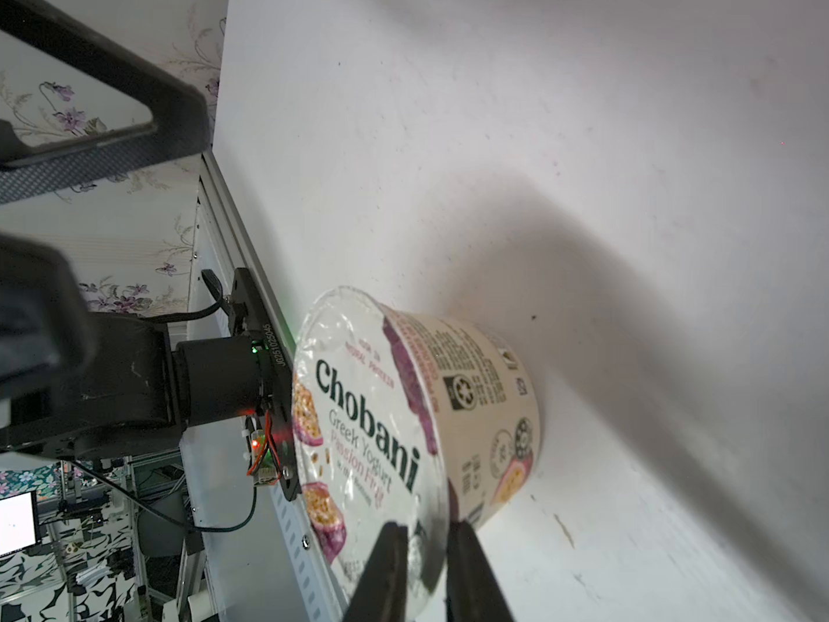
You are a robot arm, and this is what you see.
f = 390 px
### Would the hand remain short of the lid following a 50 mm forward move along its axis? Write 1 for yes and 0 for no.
0

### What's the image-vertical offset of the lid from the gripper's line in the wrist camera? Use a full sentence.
From the hand camera's perspective, the lid is offset from the gripper centerline by 6 mm up.

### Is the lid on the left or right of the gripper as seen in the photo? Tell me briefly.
Measured against the claw, the lid lies left.

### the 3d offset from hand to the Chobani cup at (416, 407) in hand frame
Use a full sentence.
In the end effector's own frame, reaching the Chobani cup takes a move of 0 mm right, 29 mm up and 12 mm forward.

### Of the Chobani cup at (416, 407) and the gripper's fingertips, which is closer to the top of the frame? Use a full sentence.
The Chobani cup at (416, 407) is closer to the top edge than the gripper's fingertips.

